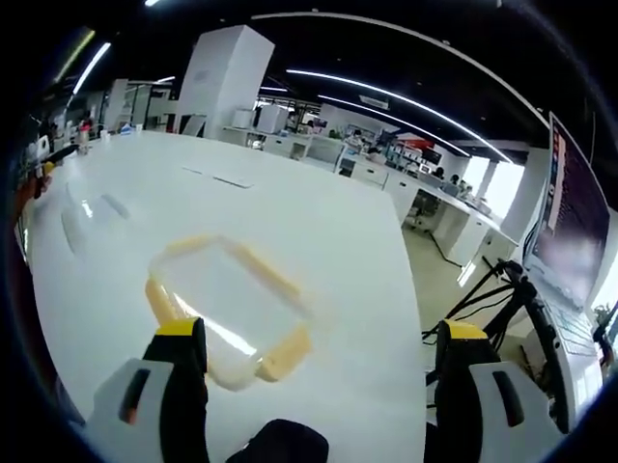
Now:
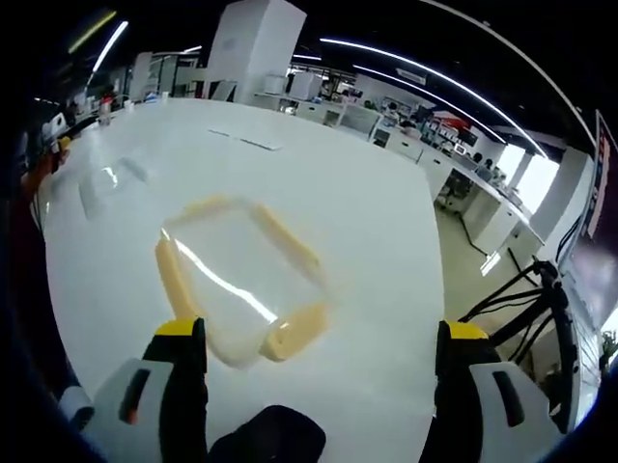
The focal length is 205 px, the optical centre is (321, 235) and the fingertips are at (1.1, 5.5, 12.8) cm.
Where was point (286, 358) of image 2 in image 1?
[279, 378]
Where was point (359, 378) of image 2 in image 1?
[350, 391]
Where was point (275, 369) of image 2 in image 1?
[270, 389]
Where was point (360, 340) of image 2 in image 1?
[346, 358]
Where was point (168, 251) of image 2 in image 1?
[158, 290]
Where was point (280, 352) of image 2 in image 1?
[274, 372]
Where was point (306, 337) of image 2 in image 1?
[296, 358]
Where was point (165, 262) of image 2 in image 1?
[156, 301]
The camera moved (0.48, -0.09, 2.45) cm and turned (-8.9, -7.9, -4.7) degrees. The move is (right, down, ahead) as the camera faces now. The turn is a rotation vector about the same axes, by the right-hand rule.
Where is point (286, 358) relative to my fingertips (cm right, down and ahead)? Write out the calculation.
Same point in image 1: (279, 378)
Lens distortion: too large to triangulate
Depth ≈ 15.0 cm
Right of the camera ≈ -3.0 cm
Down from the camera ≈ 10.5 cm
From the fingertips = (right, down, depth) - fingertips = (-3.0, 10.5, 15.0) - (1.1, 5.5, 12.8) = (-4.1, 5.0, 2.2) cm
Between the fingers? no
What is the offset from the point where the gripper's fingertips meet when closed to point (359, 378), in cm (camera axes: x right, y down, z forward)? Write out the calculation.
Same point in image 1: (350, 391)
Lens distortion: too large to triangulate
Depth ≈ 15.2 cm
Right of the camera ≈ 3.5 cm
Down from the camera ≈ 13.2 cm
From the fingertips = (right, down, depth) - fingertips = (3.5, 13.2, 15.2) - (1.1, 5.5, 12.8) = (2.4, 7.7, 2.4) cm
Between the fingers? no
